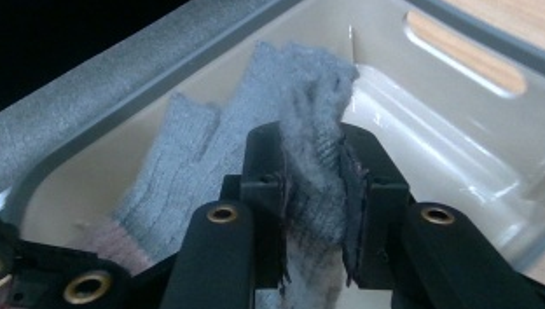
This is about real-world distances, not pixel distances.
Prompt: how far apart the spot at pixel (451, 51) and the spot at pixel (439, 54)
Response: 0.010 m.

Prompt: What distance is the spot at pixel (372, 100) from the camera at?
(A) 0.289 m (B) 0.204 m
Response: A

Prompt: Next: the spot at pixel (58, 53) or the spot at pixel (217, 93), which is closer to the camera?
(A) the spot at pixel (217, 93) (B) the spot at pixel (58, 53)
Response: A

Prompt: Give me the range from the camera to the spot at pixel (6, 21).
(A) 0.614 m (B) 0.948 m
Response: B

